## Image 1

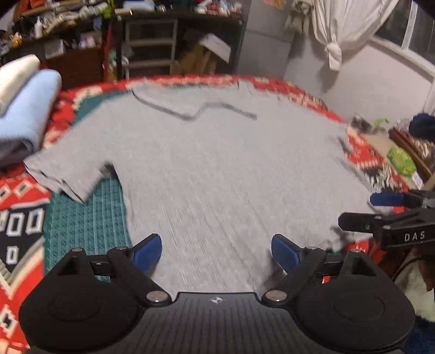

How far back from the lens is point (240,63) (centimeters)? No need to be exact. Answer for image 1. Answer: 147 cm.
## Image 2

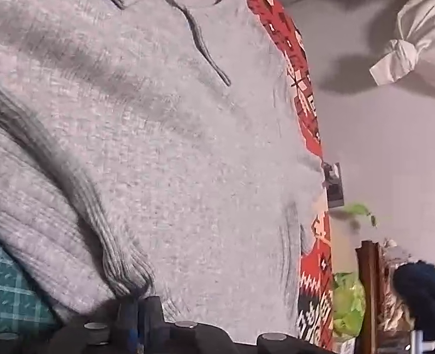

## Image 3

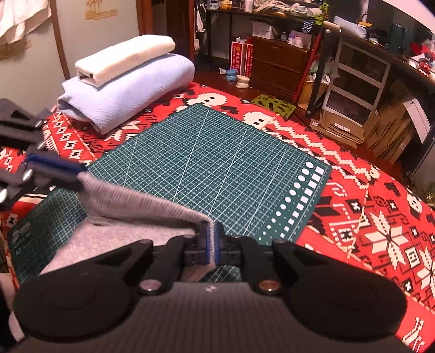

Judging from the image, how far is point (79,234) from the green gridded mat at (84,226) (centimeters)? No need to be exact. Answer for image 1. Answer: 1 cm.
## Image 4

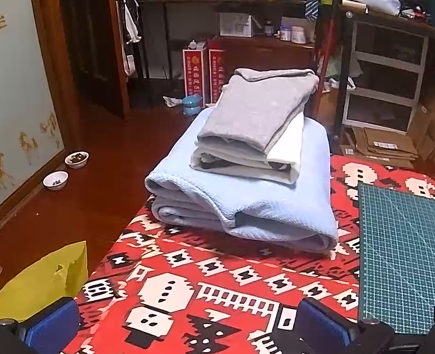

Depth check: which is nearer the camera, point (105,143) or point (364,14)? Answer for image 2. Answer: Point (105,143).
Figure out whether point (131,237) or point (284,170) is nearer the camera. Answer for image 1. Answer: Point (131,237).
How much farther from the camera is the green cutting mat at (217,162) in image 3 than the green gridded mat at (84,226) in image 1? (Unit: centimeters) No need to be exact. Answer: 13 cm.
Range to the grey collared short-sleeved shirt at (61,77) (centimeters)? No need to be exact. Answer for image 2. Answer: 18 cm.
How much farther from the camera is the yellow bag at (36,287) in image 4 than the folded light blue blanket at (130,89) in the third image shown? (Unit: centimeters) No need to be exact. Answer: 41 cm.
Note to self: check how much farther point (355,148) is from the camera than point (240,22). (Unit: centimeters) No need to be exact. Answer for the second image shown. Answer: 117 cm.
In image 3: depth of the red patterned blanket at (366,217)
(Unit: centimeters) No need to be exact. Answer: 22 cm.
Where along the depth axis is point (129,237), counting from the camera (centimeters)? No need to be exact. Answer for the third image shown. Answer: 17 cm.
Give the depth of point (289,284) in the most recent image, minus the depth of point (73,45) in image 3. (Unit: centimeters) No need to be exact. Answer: -52 cm.
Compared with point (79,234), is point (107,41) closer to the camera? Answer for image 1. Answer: Nope.
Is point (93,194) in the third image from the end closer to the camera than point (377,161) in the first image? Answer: Yep.
